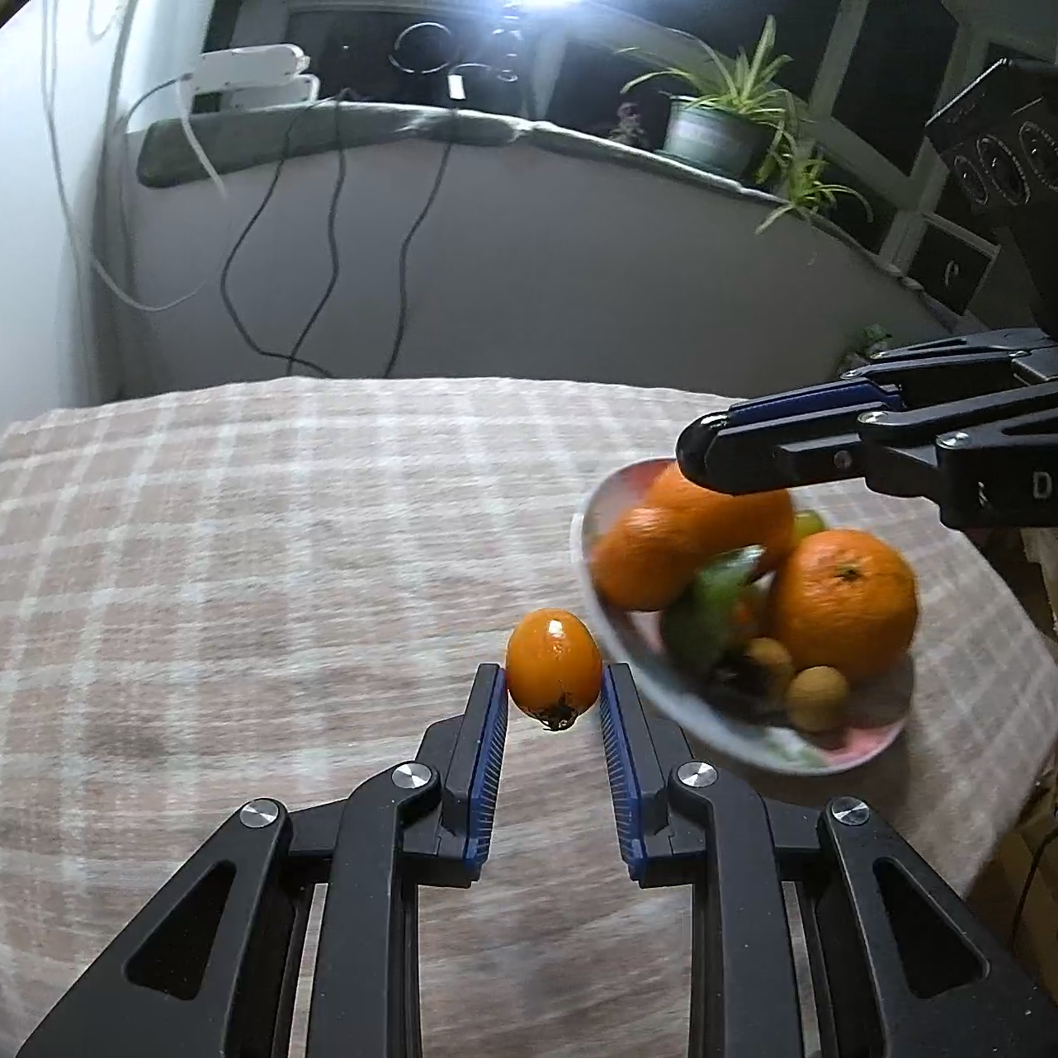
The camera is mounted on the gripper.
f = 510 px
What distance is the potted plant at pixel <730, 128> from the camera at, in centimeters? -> 49.2 cm
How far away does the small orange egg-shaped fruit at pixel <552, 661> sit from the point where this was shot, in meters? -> 0.114 m
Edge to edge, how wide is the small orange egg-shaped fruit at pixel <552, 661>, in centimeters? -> 2.6 cm
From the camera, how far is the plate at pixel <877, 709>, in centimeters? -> 17.8 cm
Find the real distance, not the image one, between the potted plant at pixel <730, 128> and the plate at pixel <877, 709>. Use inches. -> 28.9 in
